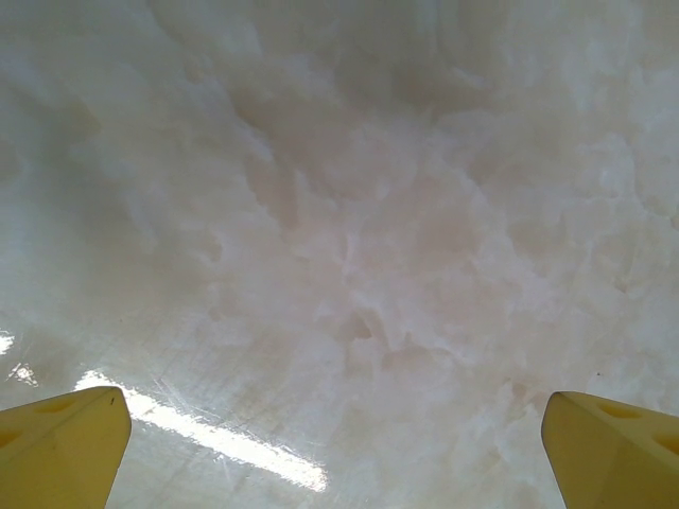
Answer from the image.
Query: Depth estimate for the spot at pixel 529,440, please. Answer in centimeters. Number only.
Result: 21.6
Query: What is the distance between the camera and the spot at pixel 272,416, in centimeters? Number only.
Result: 16.7
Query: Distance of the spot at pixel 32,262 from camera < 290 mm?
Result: yes
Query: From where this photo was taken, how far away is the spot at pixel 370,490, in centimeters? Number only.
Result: 19.0
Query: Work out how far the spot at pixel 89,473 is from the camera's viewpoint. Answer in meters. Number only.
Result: 0.081
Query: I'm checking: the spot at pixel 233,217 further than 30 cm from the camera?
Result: no
